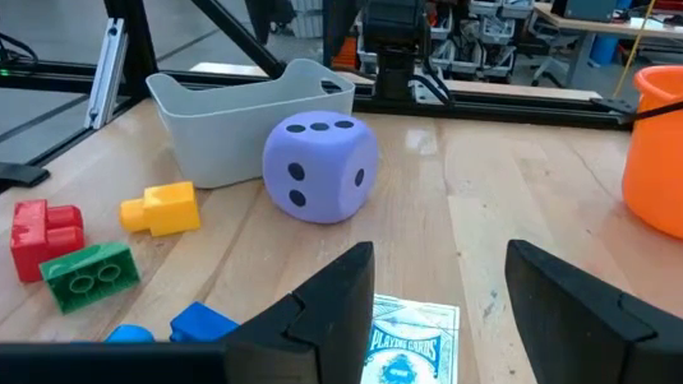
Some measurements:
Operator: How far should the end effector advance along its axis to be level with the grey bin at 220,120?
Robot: That'd be 27.2 centimetres.
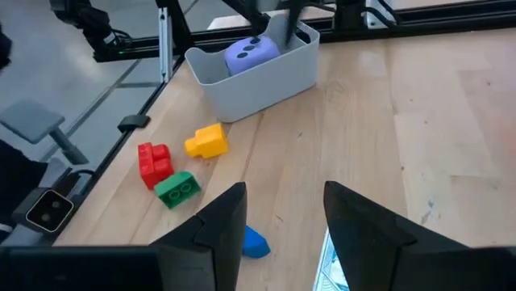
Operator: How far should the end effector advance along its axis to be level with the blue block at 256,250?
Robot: That'd be 10.5 centimetres.
